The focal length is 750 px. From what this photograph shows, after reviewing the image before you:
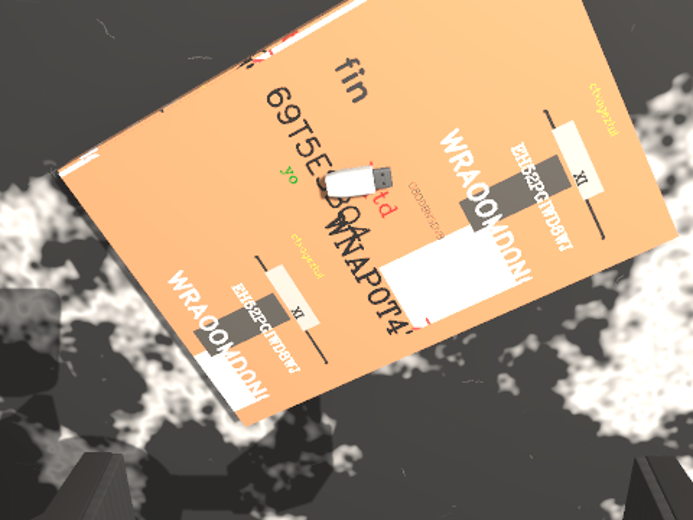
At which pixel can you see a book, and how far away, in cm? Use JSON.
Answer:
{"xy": [402, 260], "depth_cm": 31.1}

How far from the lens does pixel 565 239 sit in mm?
303

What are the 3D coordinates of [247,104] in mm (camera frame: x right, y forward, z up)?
(-38, 288, 60)

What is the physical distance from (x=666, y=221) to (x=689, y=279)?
1.67 inches

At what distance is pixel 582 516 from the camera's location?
38.4 cm

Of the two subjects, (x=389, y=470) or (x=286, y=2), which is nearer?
(x=286, y=2)

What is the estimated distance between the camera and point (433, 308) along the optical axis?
0.32 m

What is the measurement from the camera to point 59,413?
1.234 feet

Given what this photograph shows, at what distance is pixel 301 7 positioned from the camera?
0.29 meters

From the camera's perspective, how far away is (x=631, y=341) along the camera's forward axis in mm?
339

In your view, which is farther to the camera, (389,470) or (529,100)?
(389,470)

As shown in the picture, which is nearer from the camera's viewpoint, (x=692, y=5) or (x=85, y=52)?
(x=692, y=5)

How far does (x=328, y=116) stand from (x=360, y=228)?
4.8cm

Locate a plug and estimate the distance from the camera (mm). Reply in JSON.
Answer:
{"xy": [357, 181], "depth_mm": 290}

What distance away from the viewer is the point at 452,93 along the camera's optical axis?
0.922 ft

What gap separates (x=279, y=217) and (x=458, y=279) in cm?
7.9

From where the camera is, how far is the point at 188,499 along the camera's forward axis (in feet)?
1.29

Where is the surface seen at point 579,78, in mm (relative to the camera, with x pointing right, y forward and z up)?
(86, 276, 67)

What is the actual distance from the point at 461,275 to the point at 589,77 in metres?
0.09
